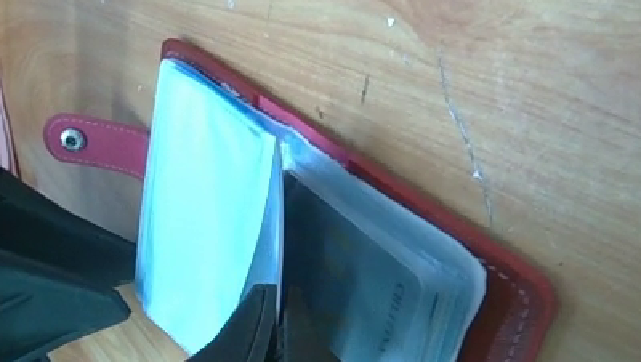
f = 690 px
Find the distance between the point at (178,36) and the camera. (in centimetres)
The point at (178,36) sits about 23.5 centimetres away.
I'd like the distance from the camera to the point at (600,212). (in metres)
Depth: 0.118 metres.
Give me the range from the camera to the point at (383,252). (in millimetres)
That's 144 millimetres.
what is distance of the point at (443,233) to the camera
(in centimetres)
Depth: 14.2 centimetres.
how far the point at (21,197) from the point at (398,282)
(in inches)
7.5 inches
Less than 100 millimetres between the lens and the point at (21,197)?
No.
